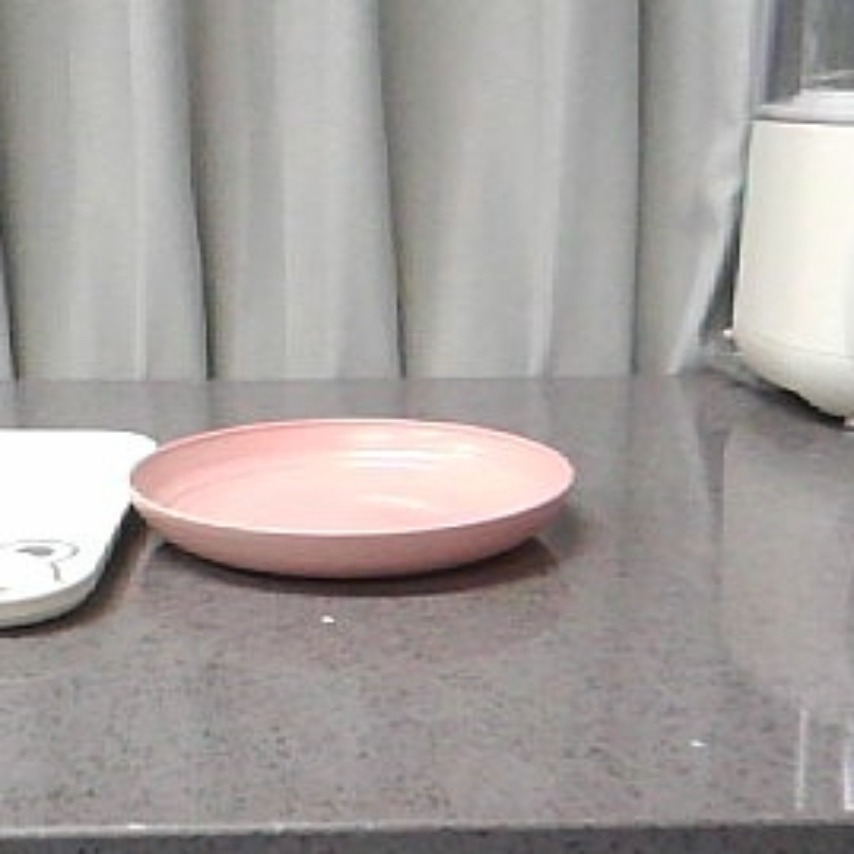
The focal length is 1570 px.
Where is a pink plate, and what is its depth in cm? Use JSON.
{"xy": [353, 490], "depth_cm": 74.3}
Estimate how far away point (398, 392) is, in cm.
100.7
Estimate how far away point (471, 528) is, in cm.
62.2
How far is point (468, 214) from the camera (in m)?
1.04
